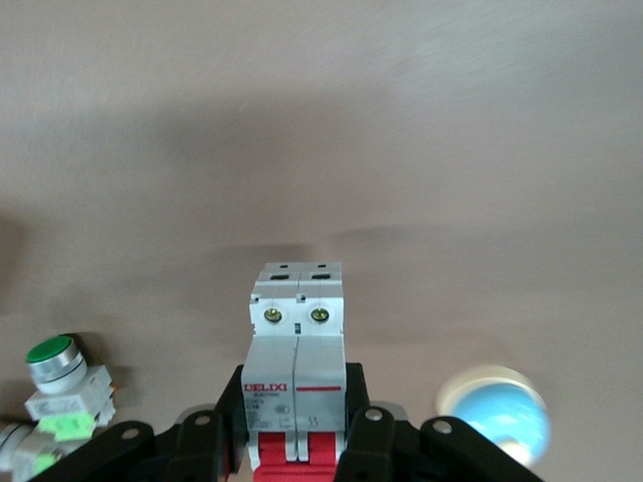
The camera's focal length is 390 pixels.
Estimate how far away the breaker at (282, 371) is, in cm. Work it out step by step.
True size ≈ 3.6 cm
Edges: (242, 372), (344, 370)
Size in pixels = √((344 − 242)² + (372 − 370)²) = 102 px
Depth = focal length × true size ÷ size in pixels = 390 × 3.6 ÷ 102 = 13.8 cm
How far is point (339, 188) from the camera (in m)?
0.214
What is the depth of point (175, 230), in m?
0.227
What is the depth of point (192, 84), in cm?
19.7
